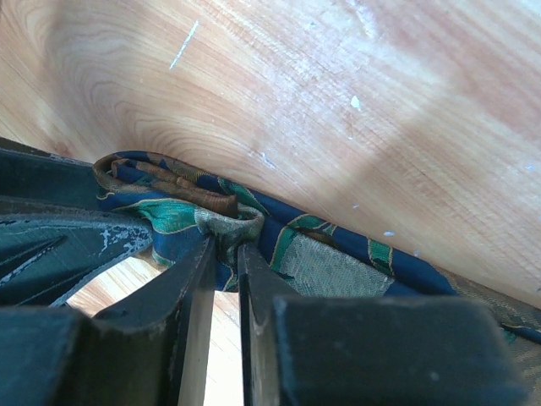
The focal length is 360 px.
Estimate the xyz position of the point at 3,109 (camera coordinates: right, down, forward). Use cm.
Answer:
(-16.3, -5.7, 20.7)

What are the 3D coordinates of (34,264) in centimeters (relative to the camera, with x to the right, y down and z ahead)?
(-8.8, 2.3, 12.7)

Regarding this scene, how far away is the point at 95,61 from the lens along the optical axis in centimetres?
16.3

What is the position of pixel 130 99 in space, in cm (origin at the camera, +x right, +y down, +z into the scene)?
(-6.5, -4.8, 16.2)

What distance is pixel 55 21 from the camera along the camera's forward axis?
0.540 feet

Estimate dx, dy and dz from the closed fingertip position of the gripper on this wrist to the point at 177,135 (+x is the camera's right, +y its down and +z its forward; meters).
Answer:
(-0.023, -0.047, 0.010)

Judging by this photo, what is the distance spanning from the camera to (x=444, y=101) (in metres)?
0.112

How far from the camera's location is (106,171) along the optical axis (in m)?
0.154

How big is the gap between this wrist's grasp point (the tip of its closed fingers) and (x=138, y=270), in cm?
8.5

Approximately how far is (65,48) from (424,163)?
0.554 ft

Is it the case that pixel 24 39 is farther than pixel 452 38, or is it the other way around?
pixel 24 39

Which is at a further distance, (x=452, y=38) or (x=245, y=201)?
(x=245, y=201)

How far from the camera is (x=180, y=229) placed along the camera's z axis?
0.137 metres

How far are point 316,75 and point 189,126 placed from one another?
5.9 centimetres

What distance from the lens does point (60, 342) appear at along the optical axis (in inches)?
1.25

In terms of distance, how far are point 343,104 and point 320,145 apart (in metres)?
0.016

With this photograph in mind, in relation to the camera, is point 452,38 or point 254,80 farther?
point 254,80

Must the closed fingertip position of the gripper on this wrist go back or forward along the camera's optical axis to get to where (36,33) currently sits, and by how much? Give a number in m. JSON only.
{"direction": "forward", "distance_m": 0.024}

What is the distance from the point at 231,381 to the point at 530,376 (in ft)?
0.465

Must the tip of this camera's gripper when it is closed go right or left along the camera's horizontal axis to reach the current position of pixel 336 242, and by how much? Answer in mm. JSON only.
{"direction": "right", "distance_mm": 43}

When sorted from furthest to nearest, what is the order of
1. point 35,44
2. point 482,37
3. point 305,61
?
1. point 35,44
2. point 305,61
3. point 482,37

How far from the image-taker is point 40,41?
17.4 centimetres

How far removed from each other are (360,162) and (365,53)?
0.116 ft

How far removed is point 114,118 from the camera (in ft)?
0.558

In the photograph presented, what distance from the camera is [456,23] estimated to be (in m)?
0.103

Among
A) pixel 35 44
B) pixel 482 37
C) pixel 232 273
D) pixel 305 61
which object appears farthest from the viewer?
pixel 35 44
